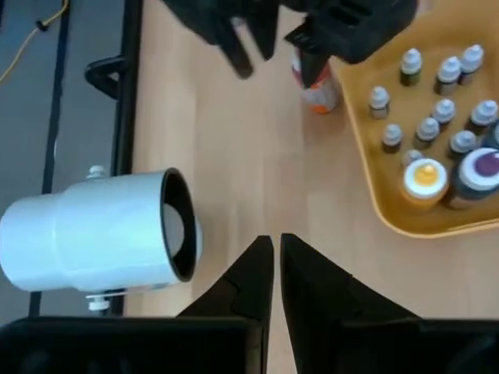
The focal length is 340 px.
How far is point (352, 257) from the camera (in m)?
0.336
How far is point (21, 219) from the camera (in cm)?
28.6
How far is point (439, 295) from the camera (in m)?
0.302
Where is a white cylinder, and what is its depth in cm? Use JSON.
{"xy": [88, 238], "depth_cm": 27.1}
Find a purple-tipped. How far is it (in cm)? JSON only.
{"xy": [488, 165], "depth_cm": 22.2}
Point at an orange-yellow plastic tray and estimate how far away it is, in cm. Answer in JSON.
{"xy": [463, 22], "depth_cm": 30.5}
